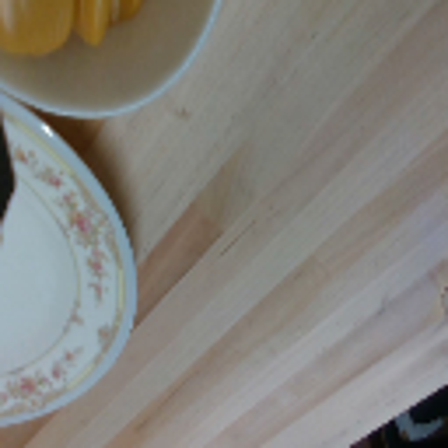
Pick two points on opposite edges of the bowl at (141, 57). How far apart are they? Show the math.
Actual size: about 7.3 cm
Edge pixels: (23, 97), (207, 30)
Apparent size = sqrt((207 - 23)^2 + (97 - 30)^2) = 196 px
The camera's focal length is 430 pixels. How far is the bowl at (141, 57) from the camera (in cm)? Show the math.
Distance from the camera = focal length * actual size / apparent size = 430 * 7.3 / 196 = 16.0 cm
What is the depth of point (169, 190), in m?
0.261
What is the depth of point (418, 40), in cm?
22.9
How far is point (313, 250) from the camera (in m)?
0.307
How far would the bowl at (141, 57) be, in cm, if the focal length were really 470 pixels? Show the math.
Distance from the camera = focal length * actual size / apparent size = 470 * 7.3 / 196 = 17.5 cm
